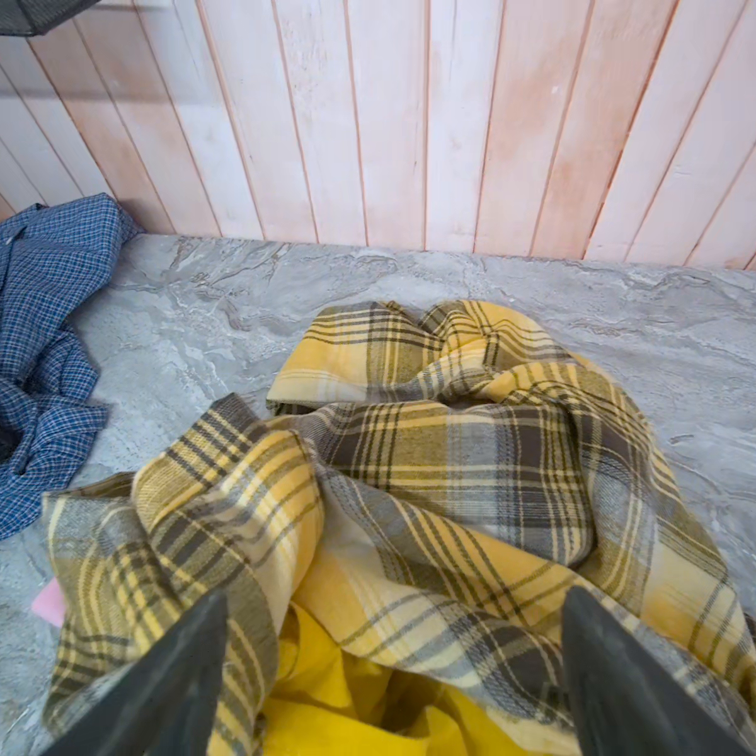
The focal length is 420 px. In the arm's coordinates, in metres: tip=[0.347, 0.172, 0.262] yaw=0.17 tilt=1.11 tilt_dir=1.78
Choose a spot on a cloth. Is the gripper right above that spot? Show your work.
Cloth: pixel (453, 479)
Where the gripper would land: (410, 660)
Gap right in the image ~ 0.025 m
Gap up in the image ~ 0.083 m
Image right, in the arm's axes = (cos(yaw), sin(yaw)) = (cos(0.17), sin(0.17)) = (0.986, 0.169)
Image up, in the arm's axes = (-sin(yaw), cos(yaw)) = (-0.169, 0.986)
Move = gap right * image right + gap up * image up = 0.025 * (0.986, 0.169) + 0.083 * (-0.169, 0.986) = (0.011, 0.086) m
New position = tip + move = (0.347, 0.172) + (0.011, 0.086) = (0.358, 0.258) m
Length of the move = sqrt(0.011**2 + 0.086**2) = 0.087 m
Lined up (within 0.02 m)? 0.087 >= 0.02, so no
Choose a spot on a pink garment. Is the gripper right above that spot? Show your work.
Pink garment: pixel (46, 610)
Where the gripper would land: (410, 660)
Gap right in the image ~ -0.286 m
Gap up in the image ~ 0.045 m
Image right, in the arm's axes = (cos(yaw), sin(yaw)) = (cos(0.17), sin(0.17)) = (0.986, 0.169)
Image up, in the arm's axes = (-sin(yaw), cos(yaw)) = (-0.169, 0.986)
Move = gap right * image right + gap up * image up = -0.286 * (0.986, 0.169) + 0.045 * (-0.169, 0.986) = (-0.290, -0.004) m
New position = tip + move = (0.347, 0.172) + (-0.290, -0.004) = (0.057, 0.168) m
Length of the move = sqrt((-0.290)**2 + (-0.004)**2) = 0.290 m
Lined up (within 0.02 m)? 0.290 >= 0.02, so no
